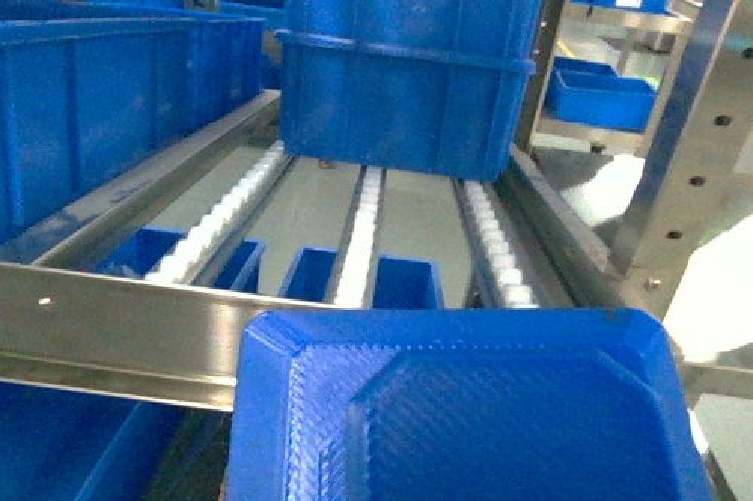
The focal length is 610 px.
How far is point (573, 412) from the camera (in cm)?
6.4
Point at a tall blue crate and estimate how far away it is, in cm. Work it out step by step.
Position in the image: (410, 36)
Endpoints: (283, 17), (530, 56)
Span in the image = √((530 − 283)² + (56 − 17)²) = 250 px
Real span ≈ 32.5 cm
Depth = focal length × real span ÷ span in the image = 610 × 32.5 ÷ 250 = 79.3 cm
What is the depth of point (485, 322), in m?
0.07
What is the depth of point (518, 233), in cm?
75.2
